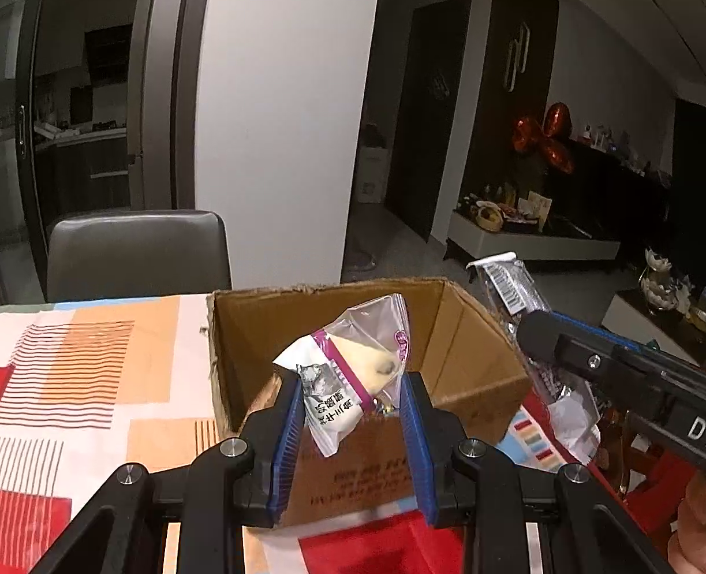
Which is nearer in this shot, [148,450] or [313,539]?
[313,539]

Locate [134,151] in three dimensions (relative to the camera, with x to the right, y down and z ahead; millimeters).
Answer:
(-914, -574, 1207)

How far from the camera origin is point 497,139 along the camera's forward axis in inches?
88.42

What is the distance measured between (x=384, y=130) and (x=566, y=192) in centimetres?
188.4

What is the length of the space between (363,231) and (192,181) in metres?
1.900

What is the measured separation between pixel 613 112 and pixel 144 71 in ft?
12.202

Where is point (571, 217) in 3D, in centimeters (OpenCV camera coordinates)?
(193.7, -62.4, 268.6)

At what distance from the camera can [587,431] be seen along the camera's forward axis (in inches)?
5.52

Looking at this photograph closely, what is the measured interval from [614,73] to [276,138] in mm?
3303

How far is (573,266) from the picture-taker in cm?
287.6

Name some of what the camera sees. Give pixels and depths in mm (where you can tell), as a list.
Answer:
- open cardboard box [478, 356]: 317 mm
- patterned tablecloth [10, 391]

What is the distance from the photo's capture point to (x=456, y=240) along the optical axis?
246.7cm

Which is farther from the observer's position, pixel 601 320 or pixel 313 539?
pixel 601 320

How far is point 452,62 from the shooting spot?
90.17 inches

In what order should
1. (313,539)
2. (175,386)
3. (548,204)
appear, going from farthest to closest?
(548,204) → (175,386) → (313,539)

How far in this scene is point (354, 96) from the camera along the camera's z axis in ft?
3.838

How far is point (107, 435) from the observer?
0.287 metres

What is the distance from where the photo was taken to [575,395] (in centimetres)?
13.7
